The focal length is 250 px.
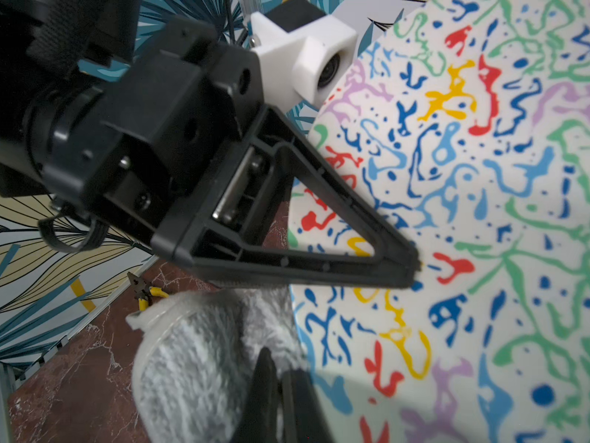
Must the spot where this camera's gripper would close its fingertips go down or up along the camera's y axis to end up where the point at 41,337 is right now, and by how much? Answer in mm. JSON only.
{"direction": "down", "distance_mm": 151}

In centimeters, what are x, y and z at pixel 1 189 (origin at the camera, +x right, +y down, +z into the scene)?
(-16.0, -1.6, 12.4)

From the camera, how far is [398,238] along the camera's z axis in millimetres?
97

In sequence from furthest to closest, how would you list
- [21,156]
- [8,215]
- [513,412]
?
[8,215]
[21,156]
[513,412]

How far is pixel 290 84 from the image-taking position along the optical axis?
135 millimetres

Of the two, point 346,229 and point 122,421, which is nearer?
point 346,229

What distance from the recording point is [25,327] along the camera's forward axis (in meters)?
0.403

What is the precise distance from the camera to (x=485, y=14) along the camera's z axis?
11.9 cm

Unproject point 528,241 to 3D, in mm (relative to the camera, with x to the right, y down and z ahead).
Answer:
(80, 6, 91)

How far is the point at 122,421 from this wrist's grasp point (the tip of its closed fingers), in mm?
365

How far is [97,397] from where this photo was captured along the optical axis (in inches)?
13.19

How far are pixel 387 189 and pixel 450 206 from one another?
0.024 meters

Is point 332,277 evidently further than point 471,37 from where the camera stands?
No

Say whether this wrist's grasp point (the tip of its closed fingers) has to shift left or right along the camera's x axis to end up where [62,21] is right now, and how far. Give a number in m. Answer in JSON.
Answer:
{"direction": "left", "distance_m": 0.087}

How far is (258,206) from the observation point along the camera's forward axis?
9.3 cm

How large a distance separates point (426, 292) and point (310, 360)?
4.7cm

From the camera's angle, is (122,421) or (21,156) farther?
(122,421)

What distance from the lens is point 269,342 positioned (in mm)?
95

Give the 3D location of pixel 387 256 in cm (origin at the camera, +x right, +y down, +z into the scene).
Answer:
(3.4, 1.2, 9.6)

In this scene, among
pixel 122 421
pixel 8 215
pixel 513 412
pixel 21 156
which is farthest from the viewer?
pixel 8 215

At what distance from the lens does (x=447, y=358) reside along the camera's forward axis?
0.085m

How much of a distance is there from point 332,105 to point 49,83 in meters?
0.125

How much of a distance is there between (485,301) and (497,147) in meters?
0.058

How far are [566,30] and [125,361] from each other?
521 millimetres

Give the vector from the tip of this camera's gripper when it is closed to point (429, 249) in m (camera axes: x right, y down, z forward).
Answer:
(0.056, -0.039, 0.002)

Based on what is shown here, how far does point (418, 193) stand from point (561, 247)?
0.147ft

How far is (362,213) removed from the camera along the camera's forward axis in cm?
10.1
